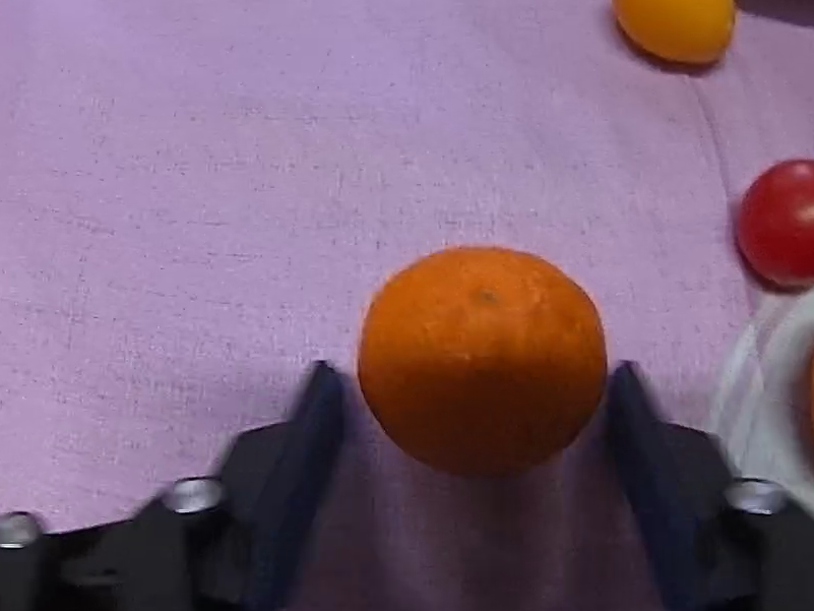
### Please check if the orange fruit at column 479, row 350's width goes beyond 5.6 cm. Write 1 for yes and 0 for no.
0

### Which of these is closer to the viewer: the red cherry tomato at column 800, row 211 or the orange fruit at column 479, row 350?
the orange fruit

